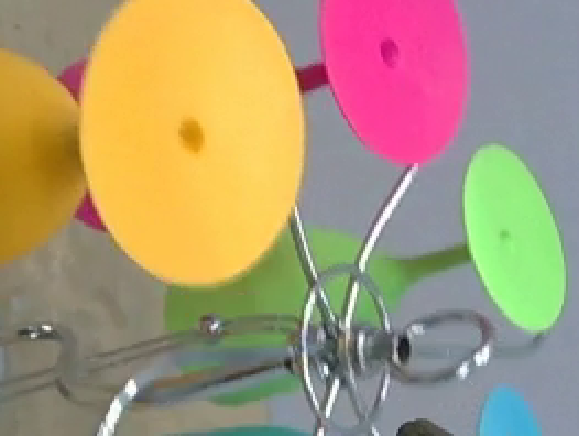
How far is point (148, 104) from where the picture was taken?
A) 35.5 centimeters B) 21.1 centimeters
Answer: B
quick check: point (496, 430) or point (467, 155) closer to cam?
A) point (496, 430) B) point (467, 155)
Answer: A
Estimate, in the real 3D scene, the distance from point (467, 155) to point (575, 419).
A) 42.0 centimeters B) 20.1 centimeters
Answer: B
